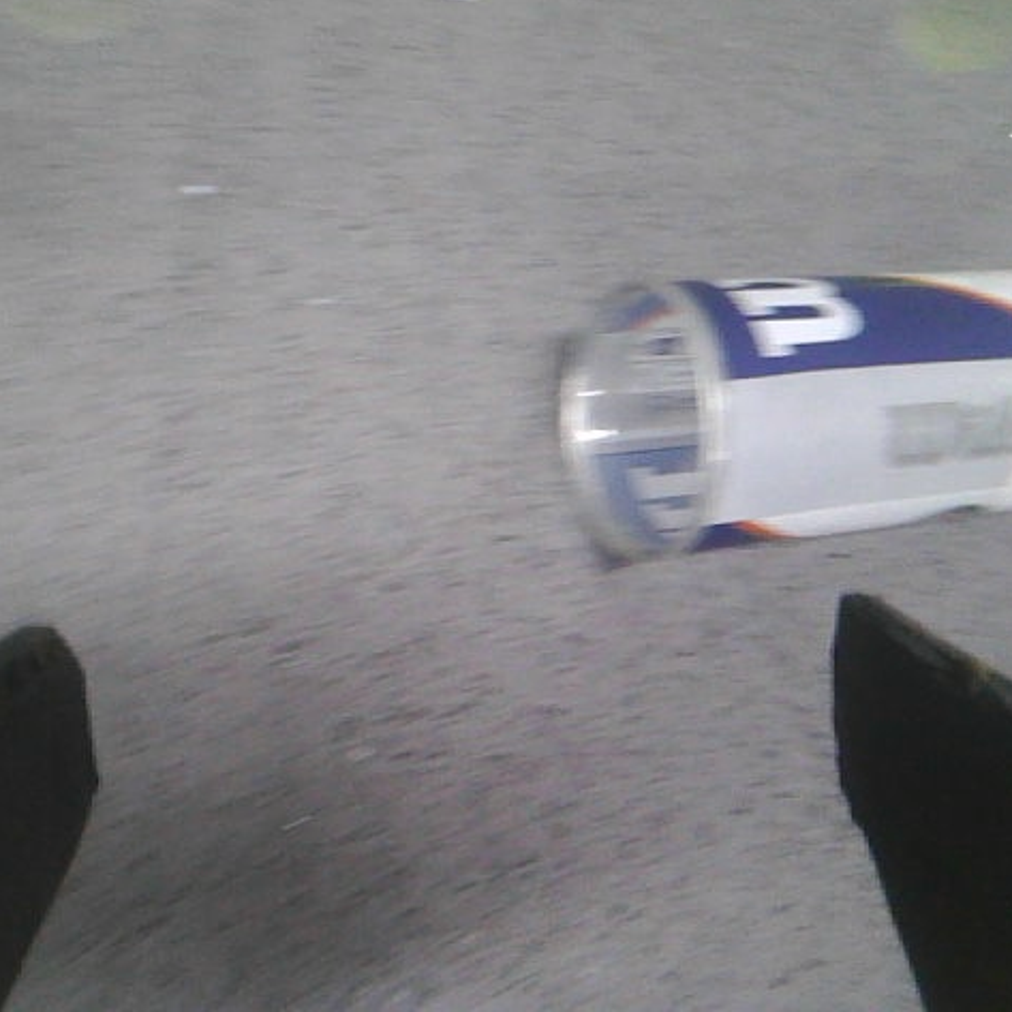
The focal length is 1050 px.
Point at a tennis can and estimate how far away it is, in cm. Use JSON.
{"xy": [737, 411], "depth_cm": 25.1}
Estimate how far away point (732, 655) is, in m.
0.30
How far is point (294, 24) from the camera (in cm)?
34.5
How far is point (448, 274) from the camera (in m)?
0.32
